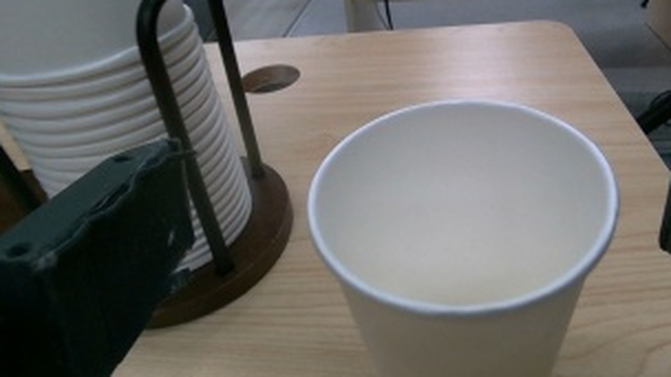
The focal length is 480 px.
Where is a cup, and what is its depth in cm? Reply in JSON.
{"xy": [462, 195], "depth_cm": 15.9}
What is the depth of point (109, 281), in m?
0.064
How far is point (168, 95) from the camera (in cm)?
16.0
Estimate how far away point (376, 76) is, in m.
0.371
